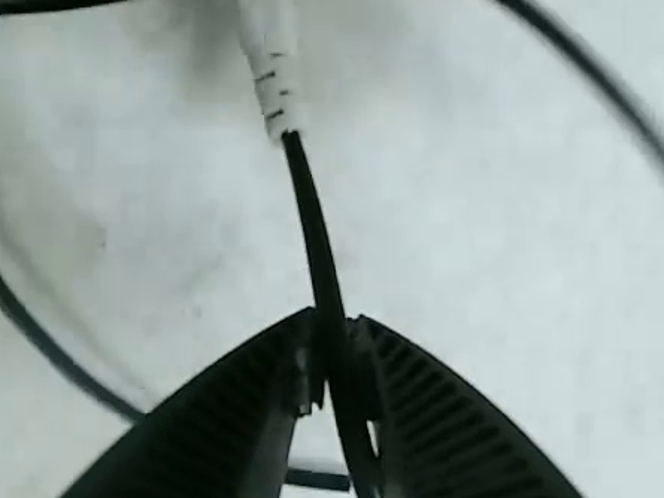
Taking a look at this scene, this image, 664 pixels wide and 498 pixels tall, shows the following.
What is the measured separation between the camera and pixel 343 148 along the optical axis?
15.5 cm

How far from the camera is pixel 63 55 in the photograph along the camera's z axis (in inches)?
5.85

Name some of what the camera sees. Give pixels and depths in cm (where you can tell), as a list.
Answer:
- black cable (312, 218)
- white plug (267, 54): 14.6 cm

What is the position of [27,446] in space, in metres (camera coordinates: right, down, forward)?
(-0.087, 0.056, 0.199)

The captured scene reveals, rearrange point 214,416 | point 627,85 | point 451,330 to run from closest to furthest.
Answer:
point 214,416 < point 627,85 < point 451,330

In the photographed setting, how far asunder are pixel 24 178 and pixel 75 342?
0.151 feet

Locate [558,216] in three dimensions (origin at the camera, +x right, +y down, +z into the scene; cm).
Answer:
(5.5, -0.8, 16.0)

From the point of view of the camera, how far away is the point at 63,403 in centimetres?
19.1

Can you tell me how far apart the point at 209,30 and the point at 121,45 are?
0.019 metres

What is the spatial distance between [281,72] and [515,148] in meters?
0.056

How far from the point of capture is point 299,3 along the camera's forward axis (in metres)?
0.141

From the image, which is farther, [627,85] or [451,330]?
[451,330]

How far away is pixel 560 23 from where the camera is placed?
14.1 centimetres

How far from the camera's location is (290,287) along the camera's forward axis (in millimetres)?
172

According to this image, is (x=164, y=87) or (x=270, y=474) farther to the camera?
(x=164, y=87)

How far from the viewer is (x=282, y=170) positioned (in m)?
0.158

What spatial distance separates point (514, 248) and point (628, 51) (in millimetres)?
52

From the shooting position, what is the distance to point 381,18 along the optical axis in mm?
142
